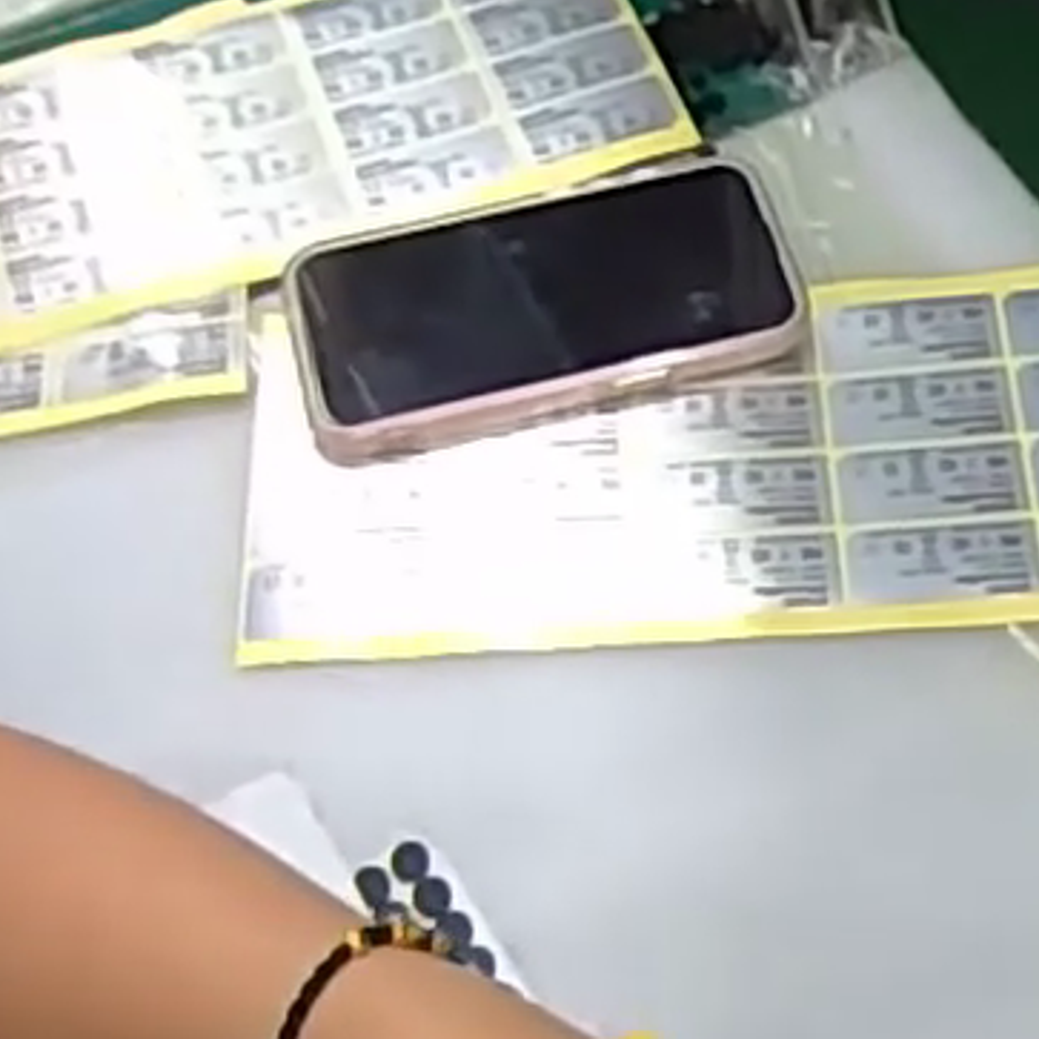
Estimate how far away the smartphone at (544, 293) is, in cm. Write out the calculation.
Opposite edges: (295, 366), (792, 258)
Physical span across the line of sight ≈ 15.3 cm
Span in the image = √((792 - 295)² + (366 - 258)²) = 509 px
Focal length ≈ 1870 px
Depth = focal length × physical span / span in the image = 1870 × 15.3 / 509 = 56.2 cm
